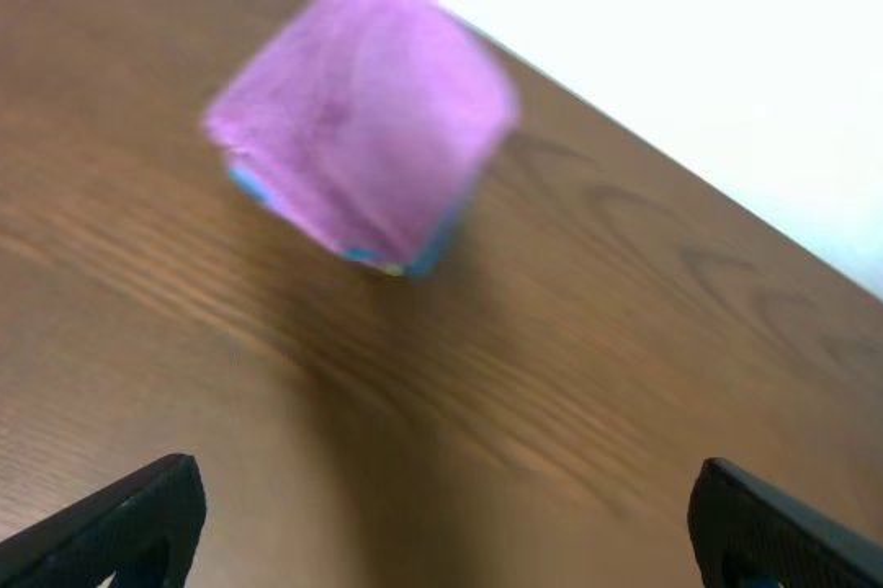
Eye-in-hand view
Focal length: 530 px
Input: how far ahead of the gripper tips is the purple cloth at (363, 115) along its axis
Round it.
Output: 20 cm.
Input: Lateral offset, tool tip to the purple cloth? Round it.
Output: Left by 4 cm.
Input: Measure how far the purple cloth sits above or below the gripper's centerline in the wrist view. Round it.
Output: Up by 4 cm.
